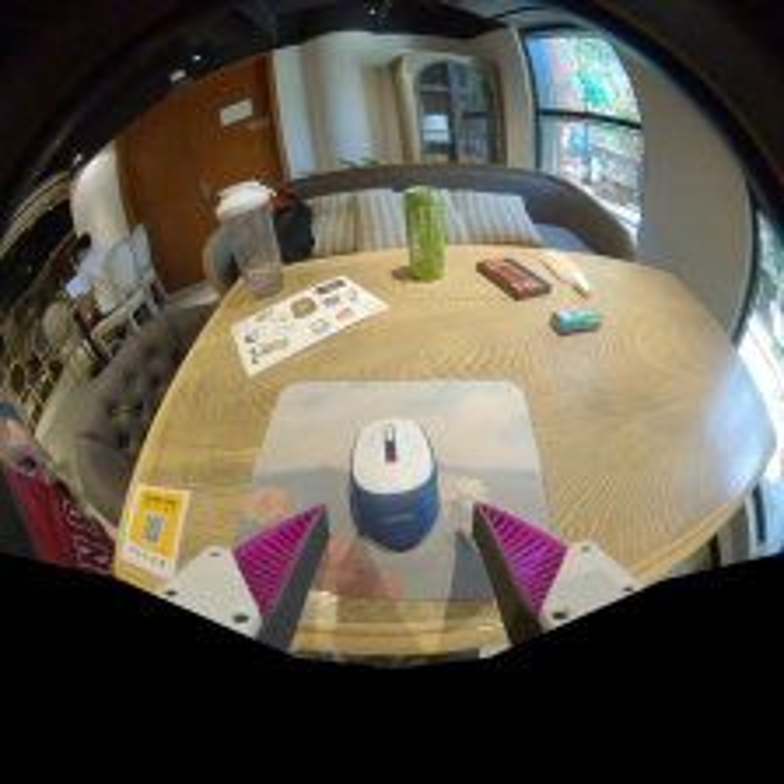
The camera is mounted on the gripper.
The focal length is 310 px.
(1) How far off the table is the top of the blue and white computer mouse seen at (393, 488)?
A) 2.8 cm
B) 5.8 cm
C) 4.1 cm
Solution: C
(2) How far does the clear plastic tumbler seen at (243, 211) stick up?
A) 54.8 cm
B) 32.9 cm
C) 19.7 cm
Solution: C
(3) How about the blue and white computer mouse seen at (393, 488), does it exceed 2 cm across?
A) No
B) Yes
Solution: B
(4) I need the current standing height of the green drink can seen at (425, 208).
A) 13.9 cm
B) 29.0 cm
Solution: A
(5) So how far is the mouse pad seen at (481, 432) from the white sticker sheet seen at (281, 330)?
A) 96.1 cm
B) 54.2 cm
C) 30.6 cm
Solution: C
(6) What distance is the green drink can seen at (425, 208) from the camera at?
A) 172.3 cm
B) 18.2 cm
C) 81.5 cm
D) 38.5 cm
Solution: D
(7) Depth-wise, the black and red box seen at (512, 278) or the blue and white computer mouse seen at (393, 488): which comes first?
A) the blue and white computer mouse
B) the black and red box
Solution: A
